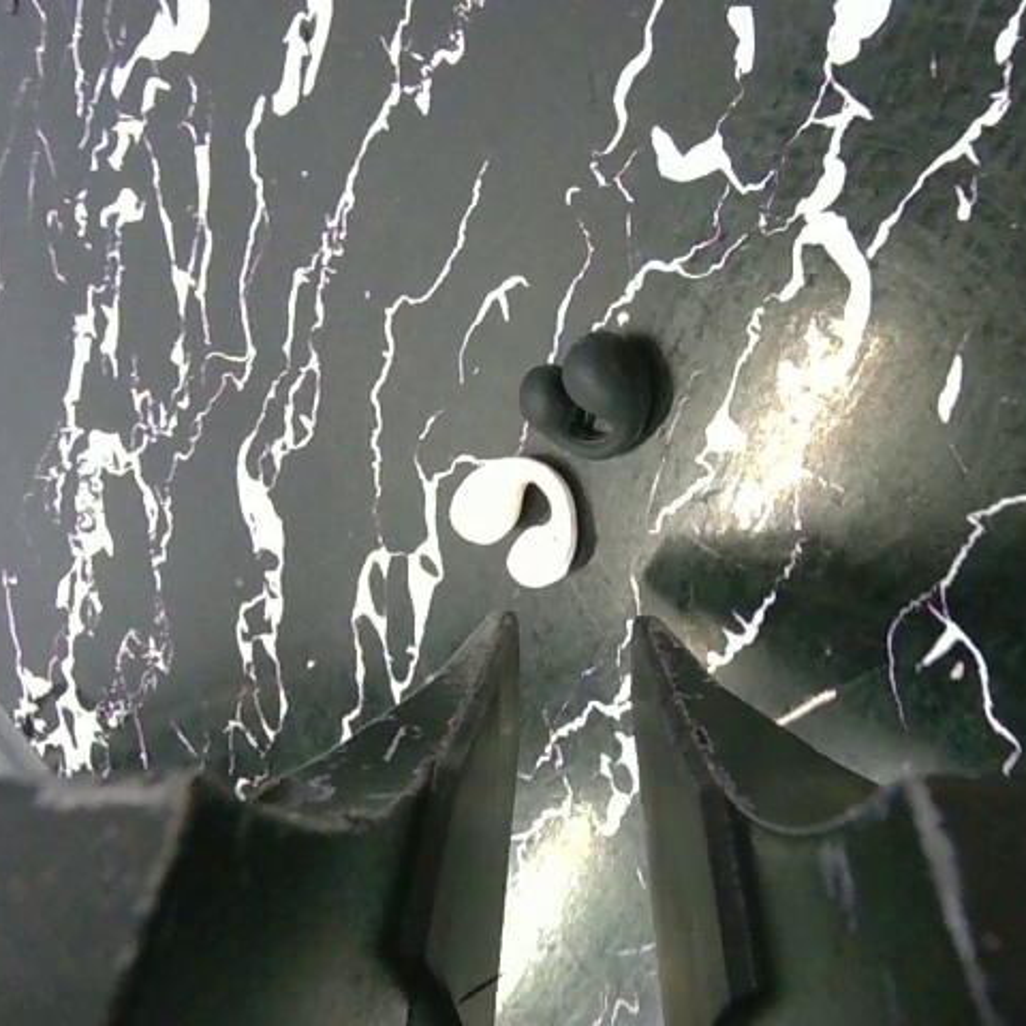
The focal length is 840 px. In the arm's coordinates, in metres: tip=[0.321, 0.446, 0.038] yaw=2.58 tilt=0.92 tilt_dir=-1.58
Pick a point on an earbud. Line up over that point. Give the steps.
Earbud: pixel (488, 503)
Going straight down, the gripper lands at: (640, 604)
Gap right in the image: about -0.032 m
Gap up in the image: about 0.020 m
Image right, in the arm's axes = (cos(yaw), sin(yaw)) = (cos(2.58), sin(2.58)) = (-0.846, 0.533)
Image up, in the arm's axes = (-sin(yaw), cos(yaw)) = (-0.533, -0.846)
Move = gap right * image right + gap up * image up = -0.032 * (-0.846, 0.533) + 0.020 * (-0.533, -0.846) = (0.016, -0.034) m
New position = tip + move = (0.321, 0.446) + (0.016, -0.034) = (0.337, 0.412) m
Length of the move = sqrt(0.016^2 + (-0.034)^2) = 0.038 m
Lined up already (within 0.02 m)? 0.038 >= 0.02, so no
